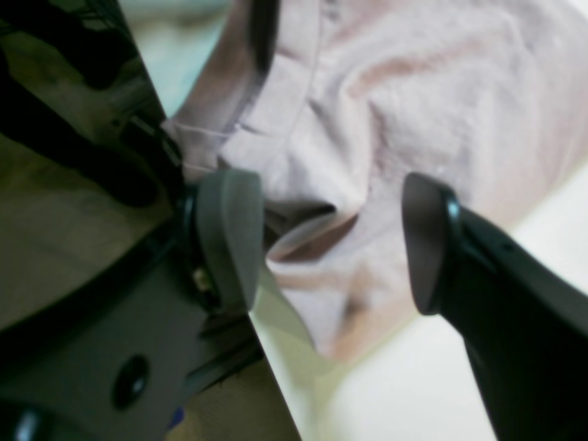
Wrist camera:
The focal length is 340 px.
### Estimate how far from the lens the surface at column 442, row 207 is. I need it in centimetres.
roughly 8.0 centimeters

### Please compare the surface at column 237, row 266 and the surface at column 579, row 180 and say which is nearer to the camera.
the surface at column 237, row 266

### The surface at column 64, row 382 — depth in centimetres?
roughly 5.3 centimeters

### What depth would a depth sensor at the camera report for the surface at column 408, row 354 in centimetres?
roughly 18.4 centimeters

